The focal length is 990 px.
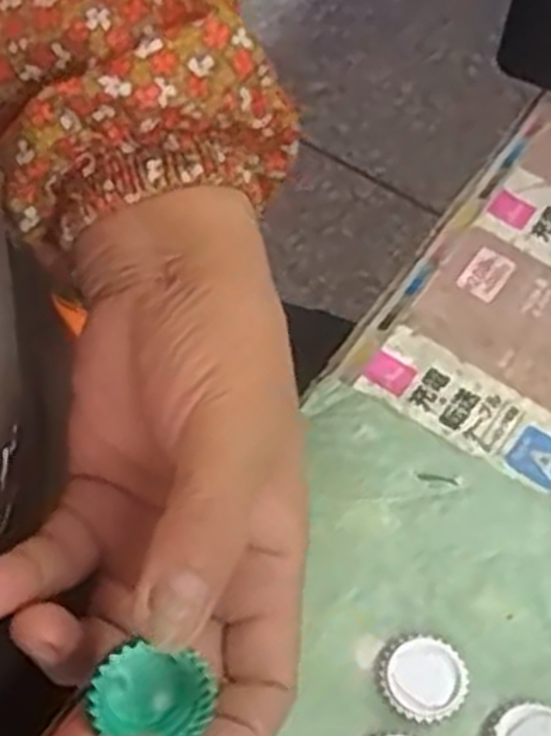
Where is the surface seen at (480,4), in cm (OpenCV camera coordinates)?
(31.2, -55.7, 165.2)

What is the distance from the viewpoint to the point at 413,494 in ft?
1.169

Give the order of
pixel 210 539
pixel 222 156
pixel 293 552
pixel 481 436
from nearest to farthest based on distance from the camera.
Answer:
pixel 210 539 → pixel 293 552 → pixel 222 156 → pixel 481 436

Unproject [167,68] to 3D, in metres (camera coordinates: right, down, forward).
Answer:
(-0.032, -0.087, 0.300)

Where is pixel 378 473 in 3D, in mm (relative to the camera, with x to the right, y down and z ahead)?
(37, 39, 360)

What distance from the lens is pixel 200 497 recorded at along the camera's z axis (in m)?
0.246

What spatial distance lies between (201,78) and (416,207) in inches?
46.87

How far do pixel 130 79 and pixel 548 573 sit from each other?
21.2 centimetres

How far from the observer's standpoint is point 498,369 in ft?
1.268

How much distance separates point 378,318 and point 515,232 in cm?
6.9

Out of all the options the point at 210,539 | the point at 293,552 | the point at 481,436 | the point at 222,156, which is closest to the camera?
the point at 210,539

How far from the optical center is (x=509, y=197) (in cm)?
43.2

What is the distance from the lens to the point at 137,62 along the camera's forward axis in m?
0.297

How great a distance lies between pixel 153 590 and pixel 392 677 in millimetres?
113

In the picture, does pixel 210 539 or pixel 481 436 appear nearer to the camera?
pixel 210 539

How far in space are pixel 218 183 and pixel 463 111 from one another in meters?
1.339

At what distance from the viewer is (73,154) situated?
0.315m

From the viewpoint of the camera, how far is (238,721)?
26.8cm

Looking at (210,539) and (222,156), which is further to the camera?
(222,156)

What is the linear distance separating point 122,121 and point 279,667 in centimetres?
17.3

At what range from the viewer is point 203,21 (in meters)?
0.302

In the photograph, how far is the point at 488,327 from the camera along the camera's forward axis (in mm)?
396

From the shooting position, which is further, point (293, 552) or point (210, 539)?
point (293, 552)
